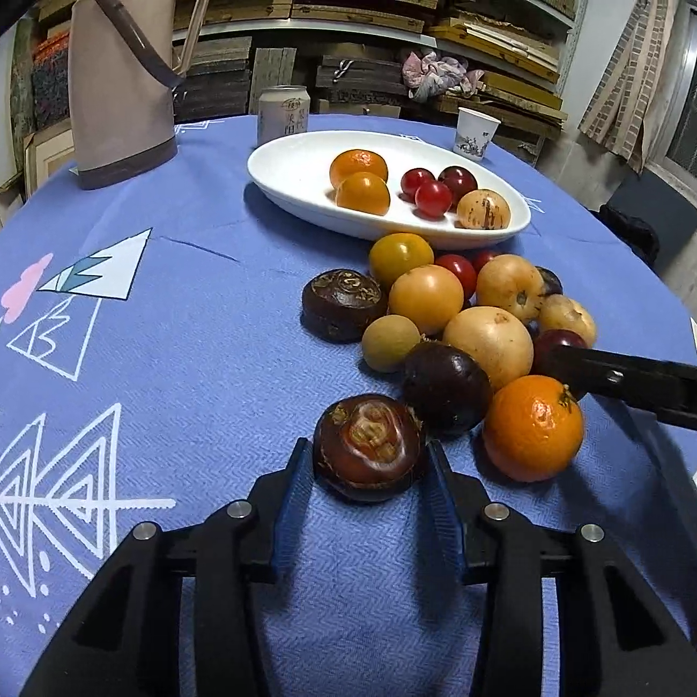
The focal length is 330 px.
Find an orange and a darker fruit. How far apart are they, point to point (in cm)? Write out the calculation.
Orange: pixel (533, 427), depth: about 11.1 cm
Darker fruit: pixel (446, 387), depth: about 11.7 cm
Offset across the image: about 3.6 cm
Depth offset = 11.7 - 11.1 = 0.6 cm
Total distance = sqrt(offset across the image^2 + depth offset^2) = sqrt(3.6^2 + 0.6^2) = 3.6 cm
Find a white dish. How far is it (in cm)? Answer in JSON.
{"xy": [295, 167], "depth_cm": 27.8}
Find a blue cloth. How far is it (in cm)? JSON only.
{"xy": [182, 349], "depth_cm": 14.6}
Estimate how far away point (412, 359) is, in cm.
12.7
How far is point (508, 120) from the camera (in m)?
1.112
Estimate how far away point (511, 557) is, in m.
0.059
